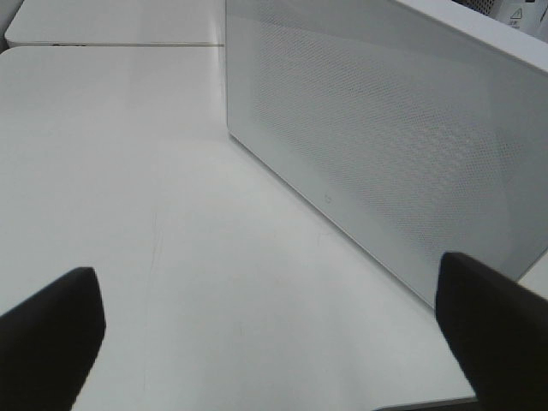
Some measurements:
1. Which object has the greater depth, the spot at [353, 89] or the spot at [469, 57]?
spot at [353, 89]
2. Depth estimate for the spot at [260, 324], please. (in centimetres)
38.6
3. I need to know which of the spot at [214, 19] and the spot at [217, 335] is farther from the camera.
spot at [214, 19]
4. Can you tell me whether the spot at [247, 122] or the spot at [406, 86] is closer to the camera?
spot at [406, 86]
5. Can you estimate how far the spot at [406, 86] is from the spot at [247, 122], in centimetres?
23.1
